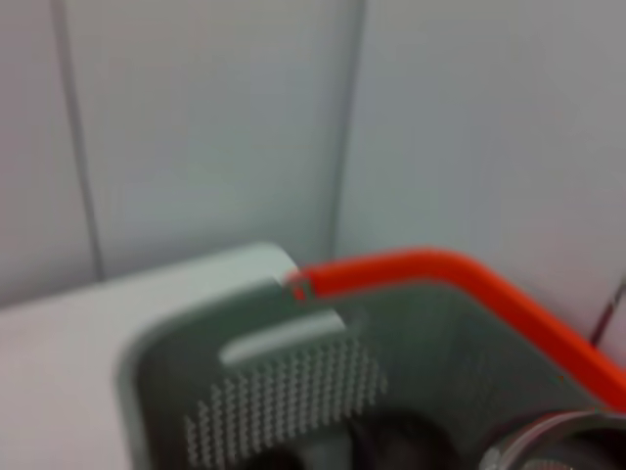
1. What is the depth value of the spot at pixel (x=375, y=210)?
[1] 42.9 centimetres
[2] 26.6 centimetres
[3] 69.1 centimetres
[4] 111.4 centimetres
[3] 69.1 centimetres
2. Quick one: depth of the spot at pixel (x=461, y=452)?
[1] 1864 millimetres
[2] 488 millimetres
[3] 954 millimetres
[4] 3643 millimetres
[2] 488 millimetres
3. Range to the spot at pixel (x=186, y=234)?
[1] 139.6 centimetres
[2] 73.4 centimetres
[2] 73.4 centimetres
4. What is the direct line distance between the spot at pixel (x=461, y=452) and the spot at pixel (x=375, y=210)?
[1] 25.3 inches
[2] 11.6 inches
[2] 11.6 inches
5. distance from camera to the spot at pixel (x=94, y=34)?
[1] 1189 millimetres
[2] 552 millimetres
[2] 552 millimetres
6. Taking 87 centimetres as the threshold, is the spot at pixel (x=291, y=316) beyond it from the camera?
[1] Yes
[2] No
[2] No
